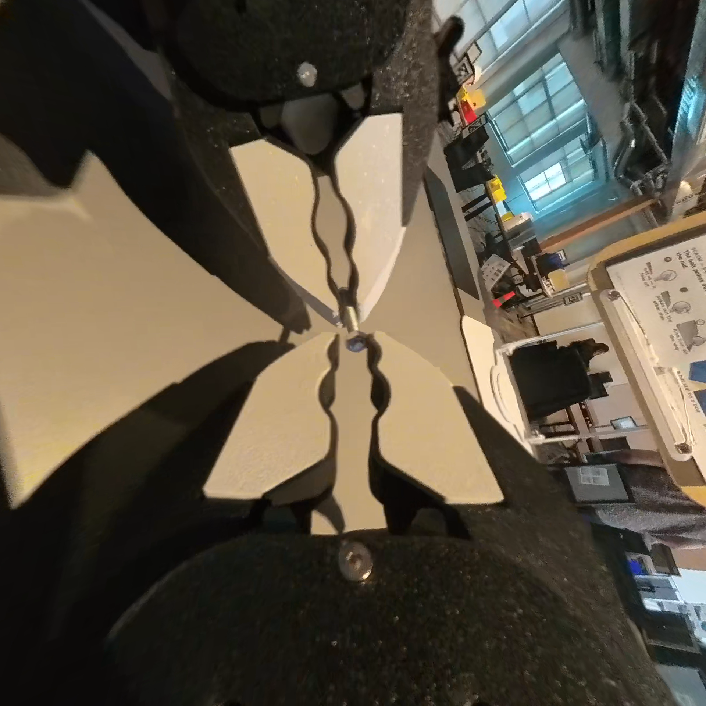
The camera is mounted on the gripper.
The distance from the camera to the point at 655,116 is 458 cm.
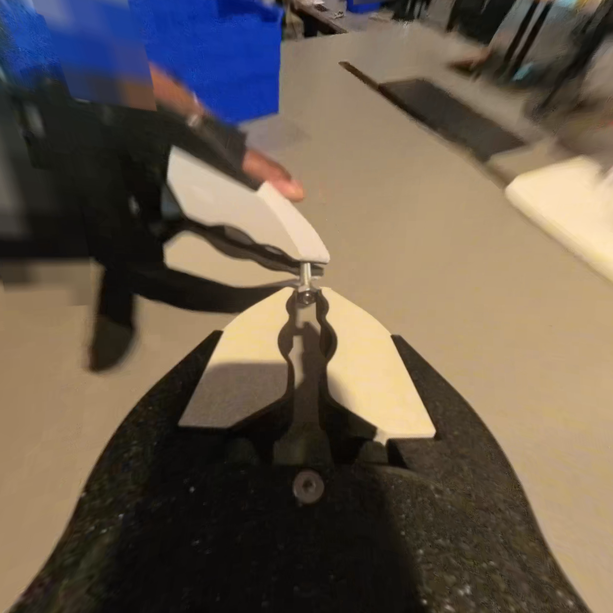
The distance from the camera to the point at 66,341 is 20 cm.
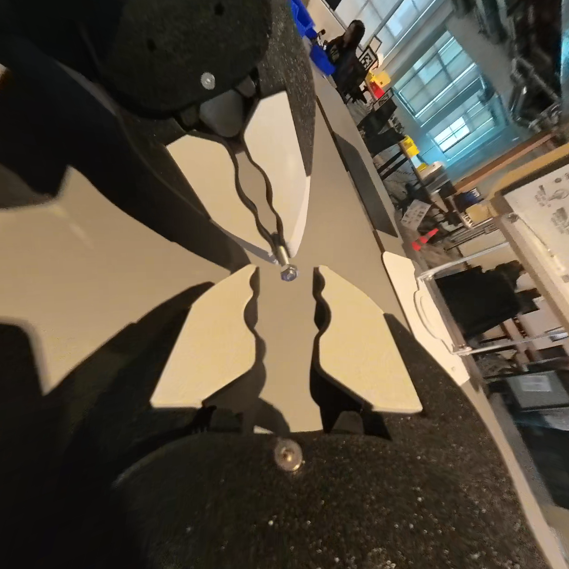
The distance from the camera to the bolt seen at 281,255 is 15 cm.
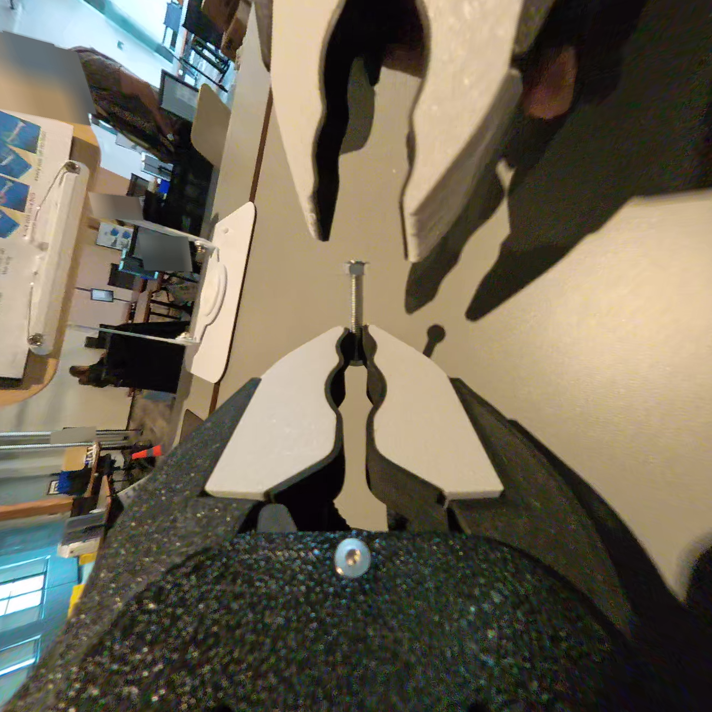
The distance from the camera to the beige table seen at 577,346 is 11 cm.
